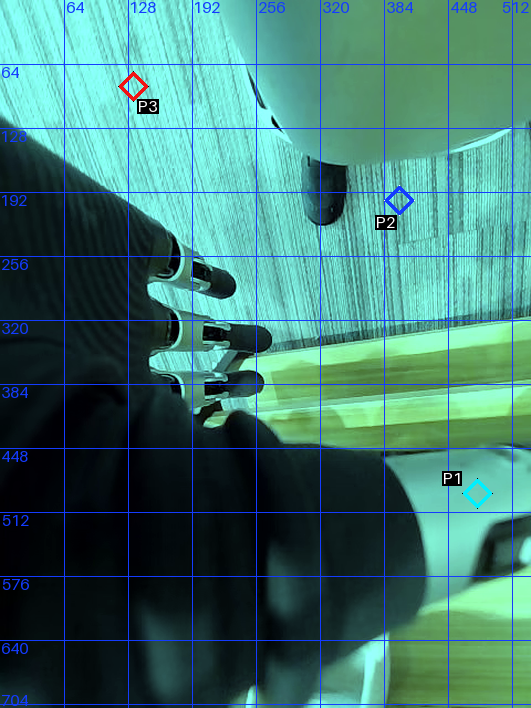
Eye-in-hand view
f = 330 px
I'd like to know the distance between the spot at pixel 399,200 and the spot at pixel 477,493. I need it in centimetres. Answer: Approximately 51.7 cm.
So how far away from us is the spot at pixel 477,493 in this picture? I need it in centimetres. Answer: Approximately 7.2 cm.
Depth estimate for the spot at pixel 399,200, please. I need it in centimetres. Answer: Approximately 49.3 cm.
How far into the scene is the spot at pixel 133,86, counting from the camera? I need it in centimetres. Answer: Approximately 48.5 cm.
